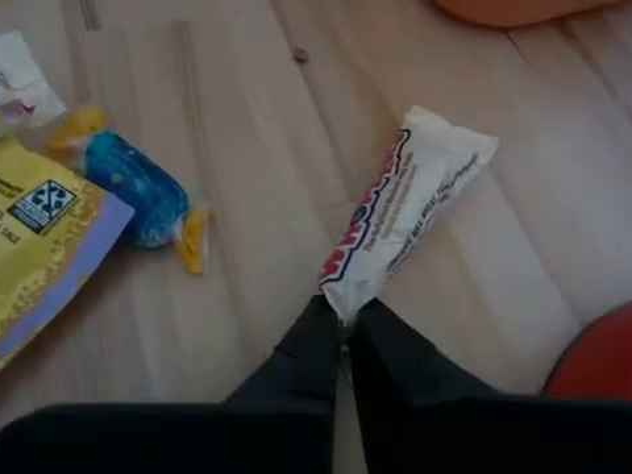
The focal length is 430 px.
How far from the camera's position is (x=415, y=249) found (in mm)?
126

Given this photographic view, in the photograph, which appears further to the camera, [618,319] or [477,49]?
[477,49]

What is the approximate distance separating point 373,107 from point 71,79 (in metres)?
0.10

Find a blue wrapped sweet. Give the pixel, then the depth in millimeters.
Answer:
[136,184], 105 millimeters

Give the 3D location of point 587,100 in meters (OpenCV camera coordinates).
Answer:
(0.101, -0.051, 0.165)

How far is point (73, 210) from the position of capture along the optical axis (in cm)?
9.9

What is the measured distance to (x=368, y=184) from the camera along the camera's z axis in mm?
132

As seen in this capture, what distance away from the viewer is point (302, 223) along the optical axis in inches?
4.81

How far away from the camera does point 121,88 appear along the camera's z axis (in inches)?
5.07

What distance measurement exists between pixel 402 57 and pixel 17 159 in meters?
0.13

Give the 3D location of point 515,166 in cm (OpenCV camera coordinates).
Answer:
(6.6, -2.3, 14.5)

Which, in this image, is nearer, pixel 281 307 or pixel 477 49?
pixel 281 307

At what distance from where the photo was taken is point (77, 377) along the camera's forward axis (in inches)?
3.75

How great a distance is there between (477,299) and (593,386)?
3.3cm

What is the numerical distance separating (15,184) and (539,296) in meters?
0.14

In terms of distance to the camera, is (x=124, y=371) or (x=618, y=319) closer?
(x=124, y=371)

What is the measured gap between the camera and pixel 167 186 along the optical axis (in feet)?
0.35

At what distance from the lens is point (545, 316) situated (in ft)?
0.41
